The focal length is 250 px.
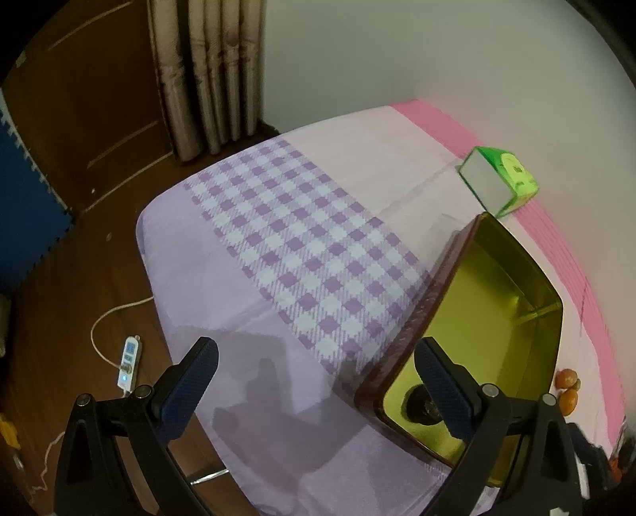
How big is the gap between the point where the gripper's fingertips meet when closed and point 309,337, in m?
0.060

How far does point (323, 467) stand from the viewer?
0.143 metres

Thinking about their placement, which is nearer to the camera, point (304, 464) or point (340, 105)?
point (304, 464)

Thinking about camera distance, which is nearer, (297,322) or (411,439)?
(411,439)

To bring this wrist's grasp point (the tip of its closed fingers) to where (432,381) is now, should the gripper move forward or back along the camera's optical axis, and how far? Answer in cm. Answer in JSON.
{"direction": "back", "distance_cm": 4.6}

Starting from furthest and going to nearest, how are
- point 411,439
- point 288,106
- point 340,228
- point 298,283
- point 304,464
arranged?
1. point 288,106
2. point 340,228
3. point 298,283
4. point 304,464
5. point 411,439

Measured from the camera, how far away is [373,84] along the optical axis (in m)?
0.500

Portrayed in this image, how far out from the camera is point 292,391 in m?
0.167

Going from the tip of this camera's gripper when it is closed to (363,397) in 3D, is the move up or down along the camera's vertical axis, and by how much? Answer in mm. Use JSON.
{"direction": "down", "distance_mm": 53}

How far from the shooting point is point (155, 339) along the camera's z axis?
620mm

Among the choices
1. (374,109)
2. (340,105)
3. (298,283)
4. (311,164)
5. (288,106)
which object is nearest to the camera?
(298,283)

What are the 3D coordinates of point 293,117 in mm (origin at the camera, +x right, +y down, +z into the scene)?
(-92, -597, 820)

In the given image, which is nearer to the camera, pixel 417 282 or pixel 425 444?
pixel 425 444

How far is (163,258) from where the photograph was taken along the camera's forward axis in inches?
7.66

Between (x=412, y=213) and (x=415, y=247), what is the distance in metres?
0.046

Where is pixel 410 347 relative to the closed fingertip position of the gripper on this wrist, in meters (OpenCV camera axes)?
(0.063, 0.017, 0.021)

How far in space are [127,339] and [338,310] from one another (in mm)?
741

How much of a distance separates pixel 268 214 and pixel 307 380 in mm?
156

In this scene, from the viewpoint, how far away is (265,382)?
16.7 centimetres

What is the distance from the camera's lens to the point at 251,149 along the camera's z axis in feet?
0.887

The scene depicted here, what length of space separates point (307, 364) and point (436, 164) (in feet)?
1.088

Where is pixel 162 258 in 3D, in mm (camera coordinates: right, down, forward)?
(-142, -11, 194)

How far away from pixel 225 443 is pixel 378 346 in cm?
14.5

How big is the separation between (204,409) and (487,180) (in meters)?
0.426

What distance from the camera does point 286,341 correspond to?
0.184 meters

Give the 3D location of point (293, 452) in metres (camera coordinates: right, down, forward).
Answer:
(-0.017, 0.137, 0.146)

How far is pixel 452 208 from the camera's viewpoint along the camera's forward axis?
0.915 ft
